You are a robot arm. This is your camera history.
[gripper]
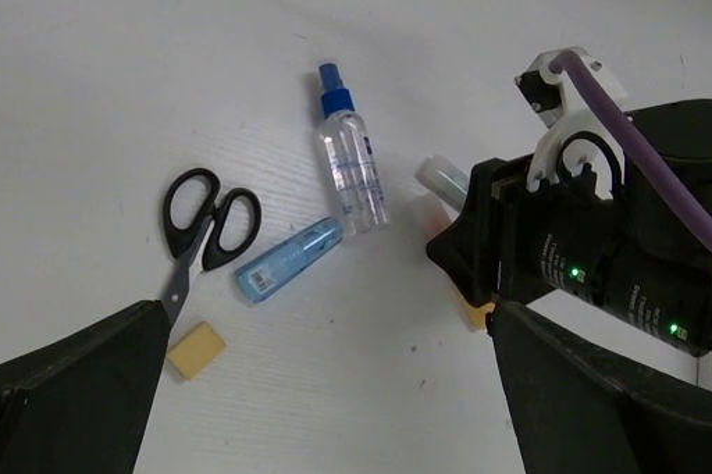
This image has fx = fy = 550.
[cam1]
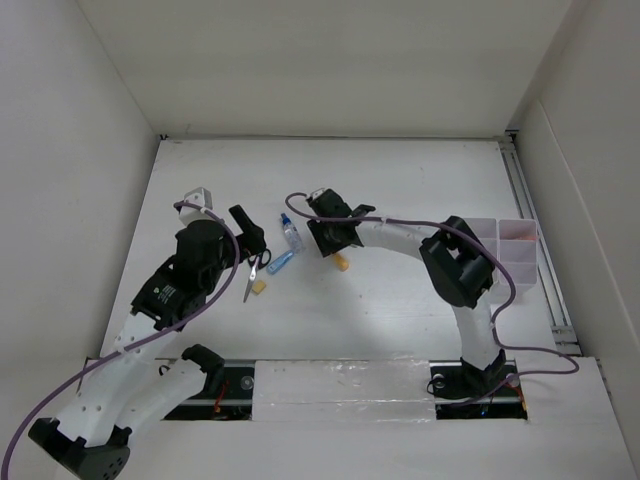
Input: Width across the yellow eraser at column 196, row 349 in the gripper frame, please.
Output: 2.3 centimeters.
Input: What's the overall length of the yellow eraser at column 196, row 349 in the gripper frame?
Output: 3.3 centimeters.
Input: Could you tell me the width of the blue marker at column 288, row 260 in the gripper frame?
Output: 2.4 centimeters.
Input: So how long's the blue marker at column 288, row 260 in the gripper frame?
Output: 8.6 centimeters.
